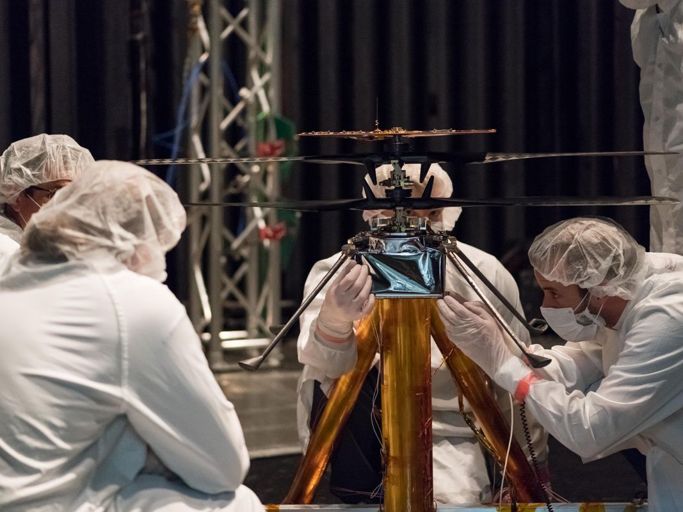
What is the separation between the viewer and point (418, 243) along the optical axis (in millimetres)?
3753

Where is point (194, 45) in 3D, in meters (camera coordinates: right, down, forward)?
(-0.68, -0.98, 9.20)

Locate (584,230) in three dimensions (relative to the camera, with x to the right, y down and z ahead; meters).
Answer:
(0.48, -0.05, 3.92)

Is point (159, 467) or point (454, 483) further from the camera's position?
point (454, 483)

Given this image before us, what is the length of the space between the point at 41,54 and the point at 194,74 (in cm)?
83

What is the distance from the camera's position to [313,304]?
5051 mm

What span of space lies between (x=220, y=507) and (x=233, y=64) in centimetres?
714

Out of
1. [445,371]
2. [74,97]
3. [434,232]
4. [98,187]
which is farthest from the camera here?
[74,97]

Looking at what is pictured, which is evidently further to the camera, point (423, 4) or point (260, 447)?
point (423, 4)

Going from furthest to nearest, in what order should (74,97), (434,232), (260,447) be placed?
(74,97) > (260,447) > (434,232)

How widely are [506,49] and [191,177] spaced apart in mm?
2047

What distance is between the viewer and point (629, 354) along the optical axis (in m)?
3.81

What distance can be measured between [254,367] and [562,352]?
921mm

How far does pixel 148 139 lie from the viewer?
31.1 ft

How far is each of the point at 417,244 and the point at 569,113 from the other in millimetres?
6804

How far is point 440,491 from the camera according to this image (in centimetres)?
459

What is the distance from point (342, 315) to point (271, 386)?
204 inches

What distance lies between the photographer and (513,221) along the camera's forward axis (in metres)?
10.7

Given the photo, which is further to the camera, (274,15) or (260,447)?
(274,15)

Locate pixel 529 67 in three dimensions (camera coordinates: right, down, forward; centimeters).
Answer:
(98, -99, 1039)

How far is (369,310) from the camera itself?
152 inches

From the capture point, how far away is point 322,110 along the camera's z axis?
1023 centimetres

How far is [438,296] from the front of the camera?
12.4ft
